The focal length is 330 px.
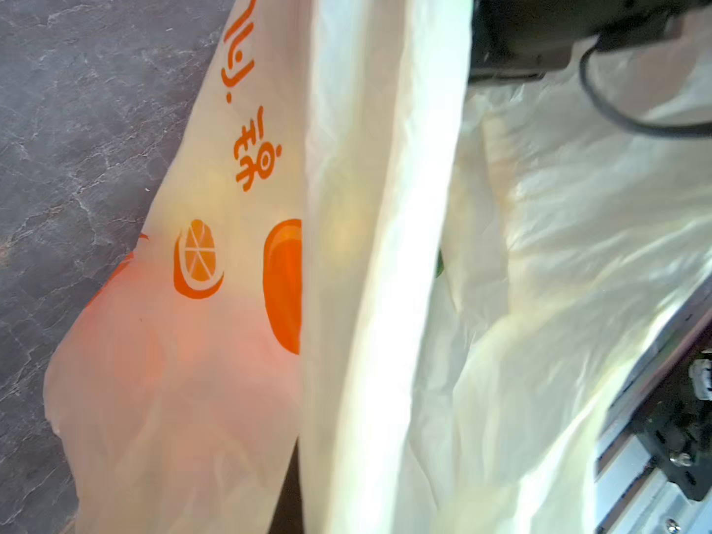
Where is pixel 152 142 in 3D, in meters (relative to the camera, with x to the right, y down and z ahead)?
(-0.175, -0.100, 0.263)

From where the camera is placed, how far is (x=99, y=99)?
25.8cm

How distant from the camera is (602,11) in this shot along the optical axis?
99 mm

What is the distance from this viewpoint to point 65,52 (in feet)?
0.853

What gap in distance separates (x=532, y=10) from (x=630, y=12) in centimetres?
2.3

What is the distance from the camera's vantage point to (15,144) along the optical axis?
0.230 metres

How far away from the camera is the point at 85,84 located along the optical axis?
258mm

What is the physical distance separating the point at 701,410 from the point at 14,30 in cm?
67.4

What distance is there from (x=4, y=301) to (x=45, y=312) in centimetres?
2.8

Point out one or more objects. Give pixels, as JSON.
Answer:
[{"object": "bag", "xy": [357, 274]}]

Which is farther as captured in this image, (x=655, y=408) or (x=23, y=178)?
(x=655, y=408)

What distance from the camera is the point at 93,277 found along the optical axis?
0.224 m

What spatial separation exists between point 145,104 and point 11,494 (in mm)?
282

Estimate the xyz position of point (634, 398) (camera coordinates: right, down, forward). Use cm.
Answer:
(24.7, 11.0, 33.5)

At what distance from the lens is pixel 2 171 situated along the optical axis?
222mm

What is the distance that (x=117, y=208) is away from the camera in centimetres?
24.1

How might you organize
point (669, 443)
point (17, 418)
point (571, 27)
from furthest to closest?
point (669, 443) → point (17, 418) → point (571, 27)

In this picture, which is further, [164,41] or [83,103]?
[164,41]
